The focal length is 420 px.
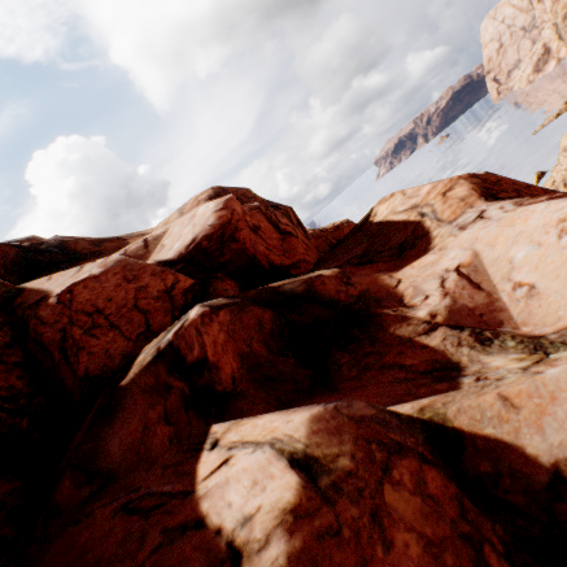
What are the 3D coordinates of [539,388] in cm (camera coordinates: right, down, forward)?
(458, 185, 733)

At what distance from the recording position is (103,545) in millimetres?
7275

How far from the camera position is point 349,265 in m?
16.7

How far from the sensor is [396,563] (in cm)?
565

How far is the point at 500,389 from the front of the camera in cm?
771

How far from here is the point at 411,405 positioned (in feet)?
28.1

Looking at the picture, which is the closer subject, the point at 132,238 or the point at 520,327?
the point at 520,327

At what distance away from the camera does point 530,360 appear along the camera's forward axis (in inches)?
345

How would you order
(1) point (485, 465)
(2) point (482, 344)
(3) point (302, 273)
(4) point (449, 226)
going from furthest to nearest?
(3) point (302, 273) > (4) point (449, 226) > (2) point (482, 344) > (1) point (485, 465)

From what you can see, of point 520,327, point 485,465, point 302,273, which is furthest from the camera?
point 302,273

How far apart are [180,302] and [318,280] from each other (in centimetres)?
498

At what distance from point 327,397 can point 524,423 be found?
450 centimetres

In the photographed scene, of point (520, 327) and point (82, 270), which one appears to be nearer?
point (520, 327)

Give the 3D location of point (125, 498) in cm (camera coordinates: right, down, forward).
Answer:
(-293, 398, 847)

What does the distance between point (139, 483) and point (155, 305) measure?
7159 mm

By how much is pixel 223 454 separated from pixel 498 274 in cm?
947

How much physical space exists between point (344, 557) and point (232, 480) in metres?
2.12

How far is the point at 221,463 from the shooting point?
764 centimetres

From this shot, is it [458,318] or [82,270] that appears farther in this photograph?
[82,270]

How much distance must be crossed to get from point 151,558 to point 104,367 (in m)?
8.38

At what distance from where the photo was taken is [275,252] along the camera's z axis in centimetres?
2064

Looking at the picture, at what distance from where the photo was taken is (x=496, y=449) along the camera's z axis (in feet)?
23.2

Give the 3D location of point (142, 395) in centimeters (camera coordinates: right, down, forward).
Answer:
(-340, 264, 1071)
